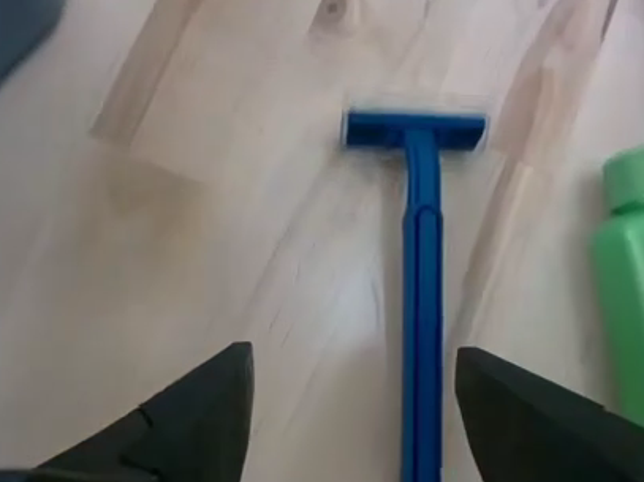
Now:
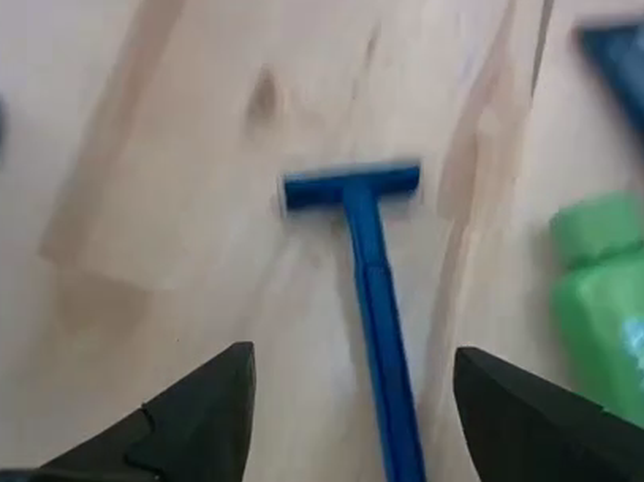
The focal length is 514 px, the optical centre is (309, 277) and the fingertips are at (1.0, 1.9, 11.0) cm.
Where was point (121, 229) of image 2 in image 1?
[175, 121]
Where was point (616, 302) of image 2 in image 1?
out of view
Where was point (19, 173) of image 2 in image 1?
[76, 48]
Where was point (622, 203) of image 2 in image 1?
out of view
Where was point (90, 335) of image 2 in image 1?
[137, 220]
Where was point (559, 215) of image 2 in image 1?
[615, 158]
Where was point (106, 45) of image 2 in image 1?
out of view
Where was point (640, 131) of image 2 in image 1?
out of view
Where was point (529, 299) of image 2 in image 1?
[573, 239]
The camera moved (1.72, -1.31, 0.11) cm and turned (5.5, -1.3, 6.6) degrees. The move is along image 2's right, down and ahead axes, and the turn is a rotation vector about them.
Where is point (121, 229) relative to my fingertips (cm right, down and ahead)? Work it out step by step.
Match in image 1: (175, 121)
Lens distortion: small
Without the rotation = (175, 121) rotated by (-5.5, 1.3, -6.6) degrees = (176, 189)
Shift in x = 176 - 121 = 55 px
Pixels from centre = 176 - 309 = -133 px
Depth = (focal length × move right - pixels from centre × move ahead) / shift = (514 × 1.72 - (-133) × 0.11) / 55 = (884.08 - (-14.63)) / 55 = 898.71 / 55 = 16.3 cm
Right of the camera = (x - centre x) × depth / focal length = (121 - 309) × 16.3 / 514 = -6.0 cm
Down from the camera = (y - centre y) × depth / focal length = (229 - 277) × 16.3 / 514 = -1.5 cm
Offset = (right, down, depth) - fingertips = (-6.0, -1.5, 16.3) - (1.0, 1.9, 11.0) = (-7.0, -3.4, 5.3) cm
Is that point where the fingertips would close? no
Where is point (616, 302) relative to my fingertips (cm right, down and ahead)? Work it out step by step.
Match in image 1: out of view, so can't triangulate
Estimated depth ≈ 13.9 cm
Right of the camera = (x - centre x) × depth / focal length = (616 - 309) × 13.9 / 514 = 8.3 cm
Down from the camera = (y - centre y) × depth / focal length = (302 - 277) × 13.9 / 514 = 0.7 cm
Offset = (right, down, depth) - fingertips = (8.3, 0.7, 13.9) - (1.0, 1.9, 11.0) = (7.3, -1.2, 2.9) cm
Is that point where the fingertips would close? no
